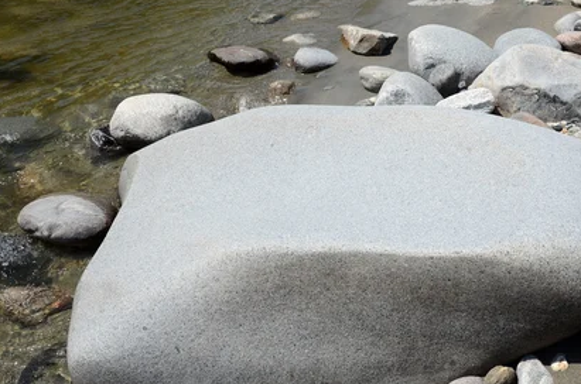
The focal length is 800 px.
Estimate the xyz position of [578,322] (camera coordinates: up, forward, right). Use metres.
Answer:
(-0.52, 3.12, 1.15)

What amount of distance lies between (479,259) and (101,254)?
169cm

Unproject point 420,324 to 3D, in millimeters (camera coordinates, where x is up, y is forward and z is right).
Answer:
(-522, 3118, 513)

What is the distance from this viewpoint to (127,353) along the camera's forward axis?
314 centimetres

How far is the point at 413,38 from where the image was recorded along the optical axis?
5999 mm

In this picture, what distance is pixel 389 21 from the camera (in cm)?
765

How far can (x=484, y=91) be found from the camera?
5118 mm

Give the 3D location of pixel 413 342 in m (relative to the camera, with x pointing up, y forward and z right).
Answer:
(-0.60, 3.13, 0.49)

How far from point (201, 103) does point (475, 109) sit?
2271mm

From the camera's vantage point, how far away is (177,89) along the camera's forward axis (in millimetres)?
6558

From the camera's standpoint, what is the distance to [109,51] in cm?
740

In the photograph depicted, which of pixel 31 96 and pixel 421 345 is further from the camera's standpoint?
pixel 31 96

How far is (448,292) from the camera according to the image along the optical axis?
3.05 meters

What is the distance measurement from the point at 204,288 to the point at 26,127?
3410mm

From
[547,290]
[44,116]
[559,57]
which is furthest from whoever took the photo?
[44,116]

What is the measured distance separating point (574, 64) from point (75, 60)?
4.38 metres

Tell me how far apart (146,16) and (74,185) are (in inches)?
136

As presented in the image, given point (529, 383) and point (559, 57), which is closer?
point (529, 383)

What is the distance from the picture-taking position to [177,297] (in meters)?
3.19

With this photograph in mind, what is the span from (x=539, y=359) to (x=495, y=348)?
0.20 metres

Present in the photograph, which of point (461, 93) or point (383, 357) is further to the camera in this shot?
point (461, 93)

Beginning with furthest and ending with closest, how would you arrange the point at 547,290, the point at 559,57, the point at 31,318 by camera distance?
the point at 559,57, the point at 31,318, the point at 547,290

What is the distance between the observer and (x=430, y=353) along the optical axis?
3.15 metres
